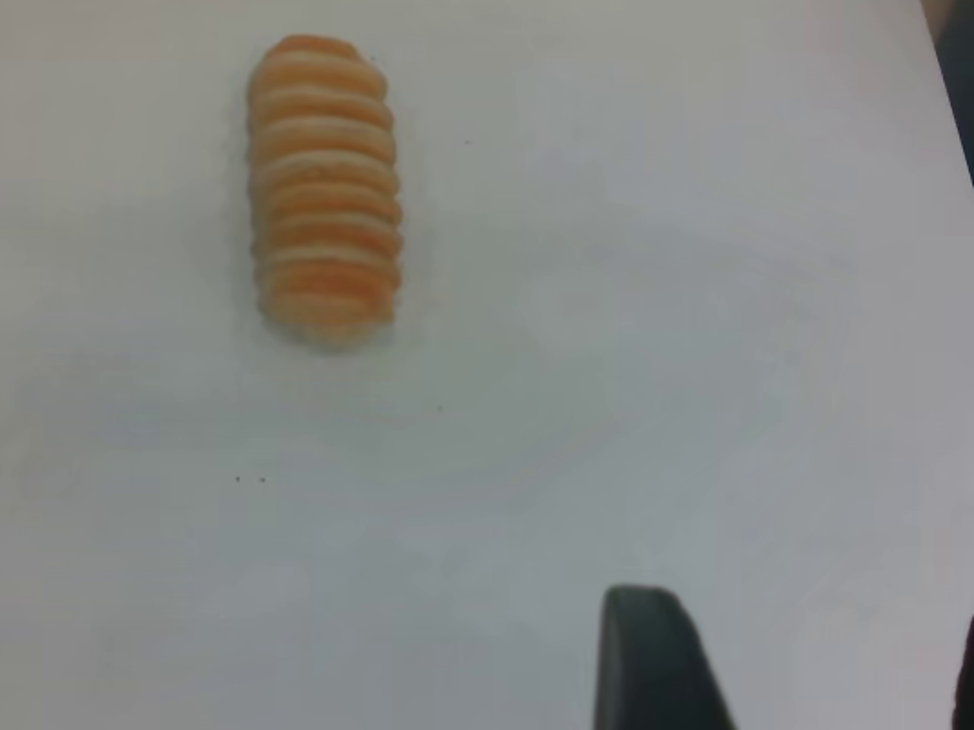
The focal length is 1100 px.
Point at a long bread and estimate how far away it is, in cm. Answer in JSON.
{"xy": [329, 200], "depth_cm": 45.6}
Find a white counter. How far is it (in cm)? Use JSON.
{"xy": [684, 273], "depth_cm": 50.0}
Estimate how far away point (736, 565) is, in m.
0.442
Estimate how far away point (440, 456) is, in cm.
45.4
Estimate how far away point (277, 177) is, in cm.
46.4
